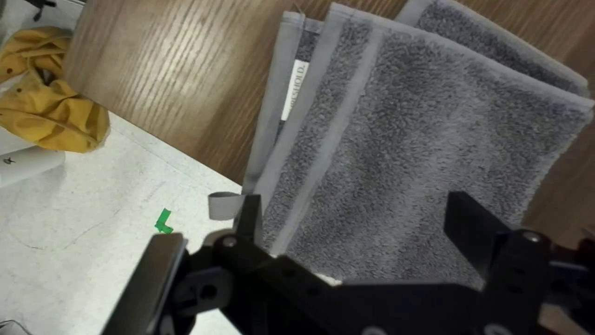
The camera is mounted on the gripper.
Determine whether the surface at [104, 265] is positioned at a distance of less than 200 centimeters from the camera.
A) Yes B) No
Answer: A) Yes
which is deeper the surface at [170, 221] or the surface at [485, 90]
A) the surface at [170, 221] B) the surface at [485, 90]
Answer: A) the surface at [170, 221]
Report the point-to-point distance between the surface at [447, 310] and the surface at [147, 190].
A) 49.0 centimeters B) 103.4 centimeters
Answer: B) 103.4 centimeters
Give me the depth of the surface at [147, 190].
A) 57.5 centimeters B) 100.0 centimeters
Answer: B) 100.0 centimeters
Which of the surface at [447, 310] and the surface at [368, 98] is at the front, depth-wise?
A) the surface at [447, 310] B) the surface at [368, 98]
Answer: A) the surface at [447, 310]
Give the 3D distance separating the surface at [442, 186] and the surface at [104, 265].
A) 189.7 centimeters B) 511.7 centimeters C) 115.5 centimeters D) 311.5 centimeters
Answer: C) 115.5 centimeters
